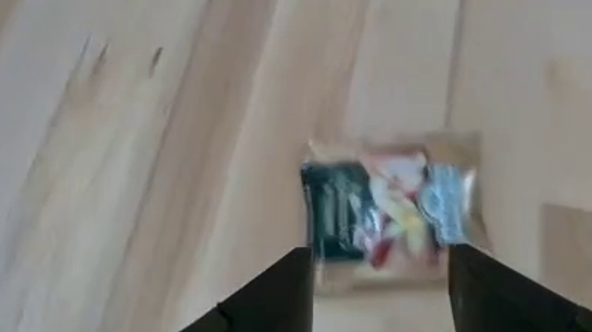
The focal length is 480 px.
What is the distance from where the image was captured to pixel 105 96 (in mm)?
237

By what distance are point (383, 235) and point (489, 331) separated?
0.12m

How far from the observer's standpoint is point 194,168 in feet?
0.71

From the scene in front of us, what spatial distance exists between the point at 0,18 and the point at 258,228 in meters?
0.18

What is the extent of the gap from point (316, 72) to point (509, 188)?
0.10 m

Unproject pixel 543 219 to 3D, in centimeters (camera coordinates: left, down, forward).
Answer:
(-10.3, 2.2, 19.1)

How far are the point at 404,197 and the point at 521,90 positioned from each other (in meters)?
0.08

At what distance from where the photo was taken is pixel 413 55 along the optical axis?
0.23 m

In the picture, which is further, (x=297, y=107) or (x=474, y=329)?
(x=297, y=107)

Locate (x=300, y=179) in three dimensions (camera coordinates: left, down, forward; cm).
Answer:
(-0.2, 0.6, 21.0)

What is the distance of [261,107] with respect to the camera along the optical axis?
0.23m

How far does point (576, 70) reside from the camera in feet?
0.71

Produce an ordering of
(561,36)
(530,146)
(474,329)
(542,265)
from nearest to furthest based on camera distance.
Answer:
(474,329)
(542,265)
(530,146)
(561,36)

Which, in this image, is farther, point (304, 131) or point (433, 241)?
point (304, 131)

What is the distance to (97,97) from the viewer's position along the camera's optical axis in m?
0.24

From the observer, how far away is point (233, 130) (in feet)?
0.73

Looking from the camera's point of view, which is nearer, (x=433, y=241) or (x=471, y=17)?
(x=433, y=241)

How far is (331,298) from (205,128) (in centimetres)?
9.5

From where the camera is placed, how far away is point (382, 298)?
186 mm

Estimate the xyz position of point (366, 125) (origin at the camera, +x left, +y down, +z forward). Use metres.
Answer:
(-0.032, -0.018, 0.217)

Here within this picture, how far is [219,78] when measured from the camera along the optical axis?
23.4 cm

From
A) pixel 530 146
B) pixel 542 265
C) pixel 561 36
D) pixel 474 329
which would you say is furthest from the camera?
pixel 561 36

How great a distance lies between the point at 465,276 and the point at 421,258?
105mm
